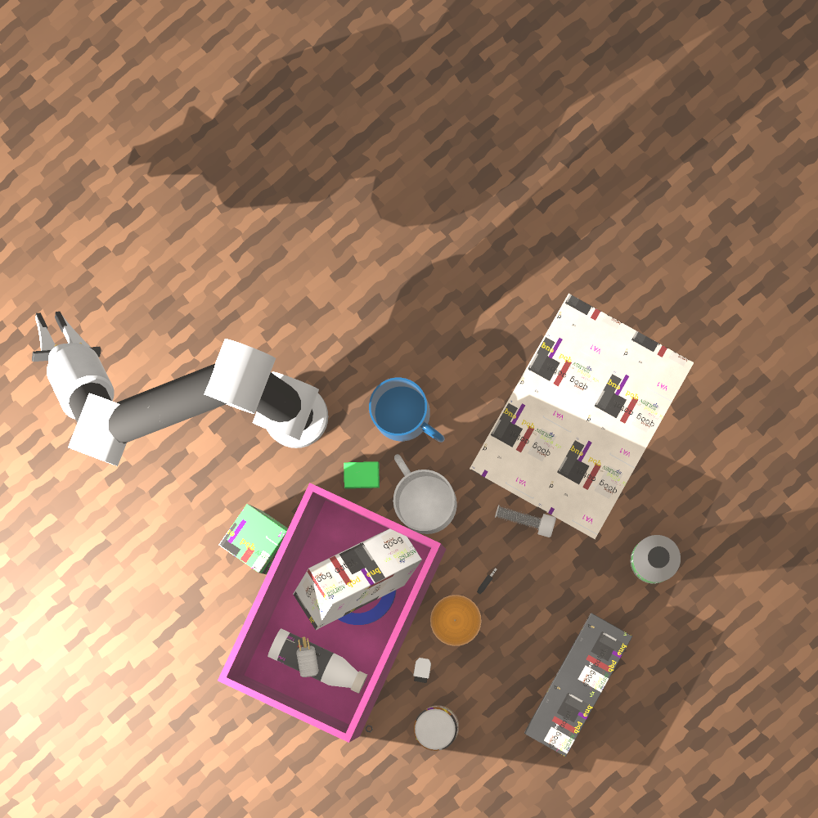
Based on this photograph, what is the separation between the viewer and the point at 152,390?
3306 millimetres

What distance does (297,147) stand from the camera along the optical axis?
3770 millimetres

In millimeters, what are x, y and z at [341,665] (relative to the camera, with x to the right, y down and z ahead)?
(-97, 370, 3655)

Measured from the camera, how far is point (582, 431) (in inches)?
146.11

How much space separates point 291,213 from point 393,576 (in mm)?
576

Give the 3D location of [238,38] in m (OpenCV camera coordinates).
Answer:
(-0.255, -0.553, 3.789)

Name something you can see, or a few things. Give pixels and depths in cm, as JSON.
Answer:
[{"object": "box", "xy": [577, 685], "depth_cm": 360.5}, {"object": "charger", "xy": [307, 659], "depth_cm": 362.4}]

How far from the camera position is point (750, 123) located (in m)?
3.740

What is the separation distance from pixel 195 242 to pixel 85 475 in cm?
38.2

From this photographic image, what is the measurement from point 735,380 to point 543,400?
28.2cm

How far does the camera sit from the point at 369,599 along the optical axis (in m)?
3.619

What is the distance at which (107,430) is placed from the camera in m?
3.320

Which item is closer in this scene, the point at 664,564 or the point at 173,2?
the point at 664,564

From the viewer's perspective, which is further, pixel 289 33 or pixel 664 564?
pixel 289 33

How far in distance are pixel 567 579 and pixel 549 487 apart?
13.6cm

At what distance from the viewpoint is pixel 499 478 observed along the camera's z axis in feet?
12.175

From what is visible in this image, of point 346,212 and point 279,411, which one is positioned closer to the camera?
point 279,411

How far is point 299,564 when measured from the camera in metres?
3.711
